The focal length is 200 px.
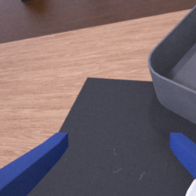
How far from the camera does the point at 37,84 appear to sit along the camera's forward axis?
0.488 meters

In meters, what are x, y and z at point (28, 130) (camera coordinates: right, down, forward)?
(-0.135, 0.064, 0.409)

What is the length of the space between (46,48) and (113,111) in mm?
326

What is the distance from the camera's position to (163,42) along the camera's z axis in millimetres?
295

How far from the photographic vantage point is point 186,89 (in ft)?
0.740

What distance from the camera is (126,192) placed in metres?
0.261

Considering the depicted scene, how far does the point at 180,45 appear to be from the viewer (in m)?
0.331

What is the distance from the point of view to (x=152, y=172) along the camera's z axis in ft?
0.856

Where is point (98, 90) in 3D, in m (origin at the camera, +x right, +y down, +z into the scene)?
(0.001, -0.015, 0.394)

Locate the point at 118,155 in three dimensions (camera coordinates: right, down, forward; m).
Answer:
(0.031, 0.087, 0.297)

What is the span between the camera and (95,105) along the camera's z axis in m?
0.374

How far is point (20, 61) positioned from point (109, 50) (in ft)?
0.884

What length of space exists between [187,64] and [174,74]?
1.28 inches

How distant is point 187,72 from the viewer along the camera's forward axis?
0.329 m

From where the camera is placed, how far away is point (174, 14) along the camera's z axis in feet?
1.471
